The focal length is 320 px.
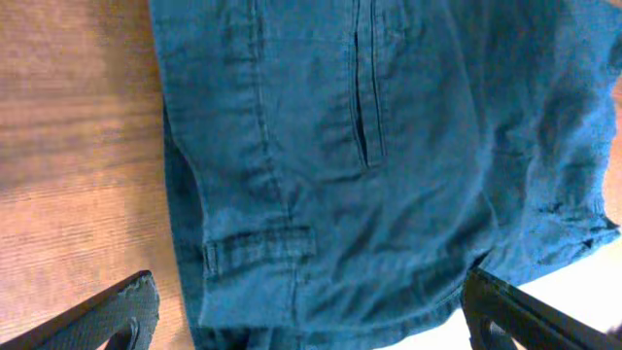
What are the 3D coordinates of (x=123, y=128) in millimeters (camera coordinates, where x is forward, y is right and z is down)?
(142, -85, -21)

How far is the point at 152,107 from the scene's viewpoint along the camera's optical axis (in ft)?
0.48

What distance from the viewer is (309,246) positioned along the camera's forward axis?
0.17 metres

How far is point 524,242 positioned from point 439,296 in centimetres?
11.7

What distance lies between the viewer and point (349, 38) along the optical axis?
166 mm

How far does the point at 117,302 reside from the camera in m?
0.08

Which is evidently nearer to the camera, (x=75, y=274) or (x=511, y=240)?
(x=75, y=274)

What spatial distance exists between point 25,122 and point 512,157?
12.05 inches

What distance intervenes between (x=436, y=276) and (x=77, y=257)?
8.19 inches

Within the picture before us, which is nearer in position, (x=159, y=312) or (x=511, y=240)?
(x=159, y=312)

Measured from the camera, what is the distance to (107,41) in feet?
0.45

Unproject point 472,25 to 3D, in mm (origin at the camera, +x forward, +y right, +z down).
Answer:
(225, 116, -108)

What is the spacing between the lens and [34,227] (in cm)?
12.7

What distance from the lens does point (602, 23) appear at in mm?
348

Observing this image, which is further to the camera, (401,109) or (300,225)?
(401,109)

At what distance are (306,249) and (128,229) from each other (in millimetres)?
86

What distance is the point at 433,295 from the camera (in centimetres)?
21.6

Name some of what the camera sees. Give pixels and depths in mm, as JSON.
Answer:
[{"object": "pocket slit", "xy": [367, 107], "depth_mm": 178}]
